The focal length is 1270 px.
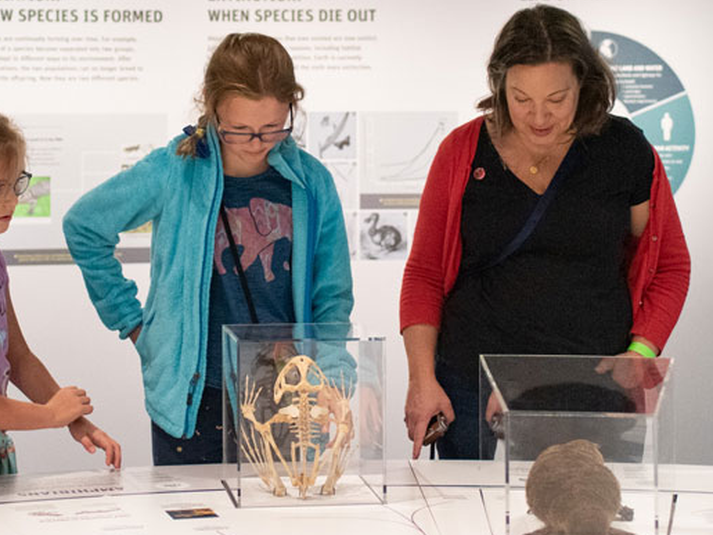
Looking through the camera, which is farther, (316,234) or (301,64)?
(301,64)

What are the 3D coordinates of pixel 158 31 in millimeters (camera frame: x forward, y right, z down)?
(5003, -787, -938)

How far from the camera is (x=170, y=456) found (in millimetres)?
2874

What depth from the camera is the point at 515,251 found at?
275 centimetres

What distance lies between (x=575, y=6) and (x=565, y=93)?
2546mm

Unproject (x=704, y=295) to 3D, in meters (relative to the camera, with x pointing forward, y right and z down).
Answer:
(5.11, 1.38, 0.11)

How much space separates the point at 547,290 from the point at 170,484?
0.89 meters

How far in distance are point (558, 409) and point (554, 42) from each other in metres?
1.04

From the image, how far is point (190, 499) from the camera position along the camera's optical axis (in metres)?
2.27

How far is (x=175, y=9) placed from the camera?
500 centimetres

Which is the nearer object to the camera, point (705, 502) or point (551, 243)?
point (705, 502)

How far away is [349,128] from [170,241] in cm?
234

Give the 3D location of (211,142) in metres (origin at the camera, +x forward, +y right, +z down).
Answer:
(2.82, -0.32, -0.28)

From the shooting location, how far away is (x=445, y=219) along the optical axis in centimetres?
281

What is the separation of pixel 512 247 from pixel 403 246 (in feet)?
7.81

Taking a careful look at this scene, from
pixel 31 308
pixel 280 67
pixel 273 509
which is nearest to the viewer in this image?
pixel 273 509

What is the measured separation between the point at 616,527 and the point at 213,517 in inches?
27.1

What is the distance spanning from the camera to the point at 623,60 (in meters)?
5.07

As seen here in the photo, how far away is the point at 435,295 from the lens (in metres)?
2.84

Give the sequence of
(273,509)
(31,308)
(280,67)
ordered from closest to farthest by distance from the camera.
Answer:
(273,509) < (280,67) < (31,308)

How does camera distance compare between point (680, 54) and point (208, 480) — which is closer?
point (208, 480)

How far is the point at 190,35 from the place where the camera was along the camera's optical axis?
5.01m

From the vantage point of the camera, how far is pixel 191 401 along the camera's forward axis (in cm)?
281
